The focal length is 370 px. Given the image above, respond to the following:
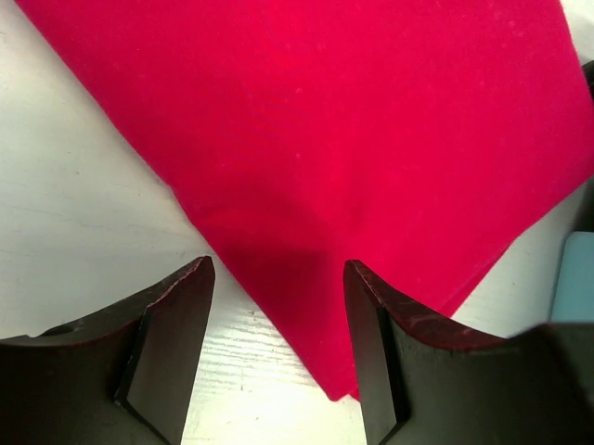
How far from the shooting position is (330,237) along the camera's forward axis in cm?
16.7

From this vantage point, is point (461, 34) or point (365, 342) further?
point (461, 34)

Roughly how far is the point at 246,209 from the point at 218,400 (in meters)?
0.092

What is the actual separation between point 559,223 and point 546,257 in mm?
23

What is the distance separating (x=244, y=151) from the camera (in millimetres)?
150

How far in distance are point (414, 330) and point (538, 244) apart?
202mm

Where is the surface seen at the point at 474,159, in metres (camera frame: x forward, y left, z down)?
(0.188, -0.096, -0.034)

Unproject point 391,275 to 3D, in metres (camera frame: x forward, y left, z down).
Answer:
(0.179, -0.050, 0.025)

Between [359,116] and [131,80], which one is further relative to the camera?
[359,116]

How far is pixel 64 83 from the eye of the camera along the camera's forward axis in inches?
5.51

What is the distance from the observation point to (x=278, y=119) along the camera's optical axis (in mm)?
152

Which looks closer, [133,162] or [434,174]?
[133,162]

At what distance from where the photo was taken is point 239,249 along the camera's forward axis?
16.0 centimetres

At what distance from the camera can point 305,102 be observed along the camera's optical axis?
0.155m

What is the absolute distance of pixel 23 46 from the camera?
135mm

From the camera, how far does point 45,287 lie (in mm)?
144

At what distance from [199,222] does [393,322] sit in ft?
0.322

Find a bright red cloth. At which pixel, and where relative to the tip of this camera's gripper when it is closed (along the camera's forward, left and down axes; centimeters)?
(371,138), offset (1.8, -4.3, -5.7)
